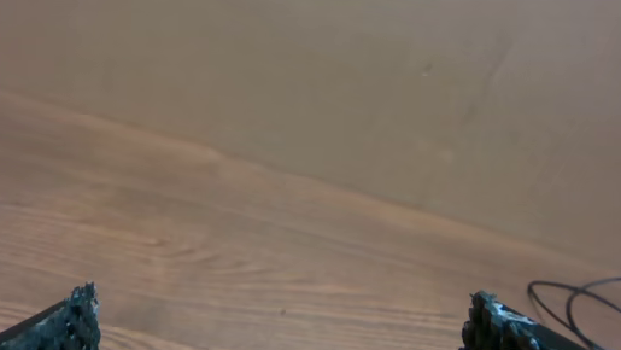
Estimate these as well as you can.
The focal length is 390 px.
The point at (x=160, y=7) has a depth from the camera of 55.7 cm.
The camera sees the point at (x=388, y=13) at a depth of 57.7 cm.
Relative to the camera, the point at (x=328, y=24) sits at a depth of 58.0 cm.
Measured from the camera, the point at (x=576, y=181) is 71.6 cm away.
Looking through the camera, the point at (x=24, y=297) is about 31.6 cm away.
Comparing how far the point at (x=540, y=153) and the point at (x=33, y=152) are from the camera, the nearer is the point at (x=33, y=152).
